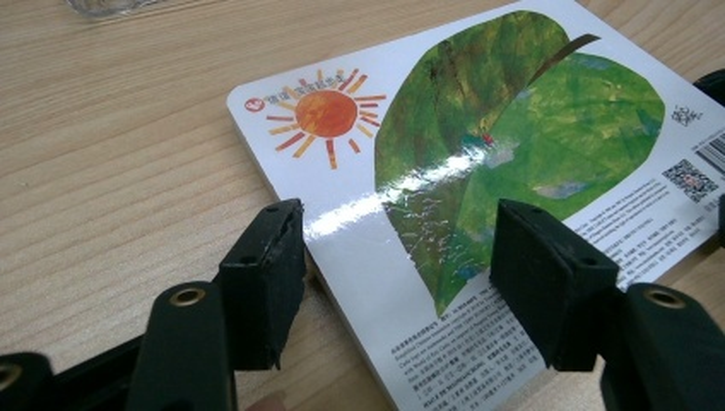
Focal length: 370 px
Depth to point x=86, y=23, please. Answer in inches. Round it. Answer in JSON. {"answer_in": 6}
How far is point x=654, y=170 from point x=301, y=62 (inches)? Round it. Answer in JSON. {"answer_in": 6}
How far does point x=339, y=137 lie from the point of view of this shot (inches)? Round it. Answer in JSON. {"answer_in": 5}
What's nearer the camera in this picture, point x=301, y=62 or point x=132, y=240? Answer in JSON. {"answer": "point x=132, y=240"}
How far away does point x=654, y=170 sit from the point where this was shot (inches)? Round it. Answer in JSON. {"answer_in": 5}
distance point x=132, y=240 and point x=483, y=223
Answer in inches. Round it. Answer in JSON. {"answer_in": 4}
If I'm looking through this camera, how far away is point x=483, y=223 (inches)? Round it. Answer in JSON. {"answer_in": 4}
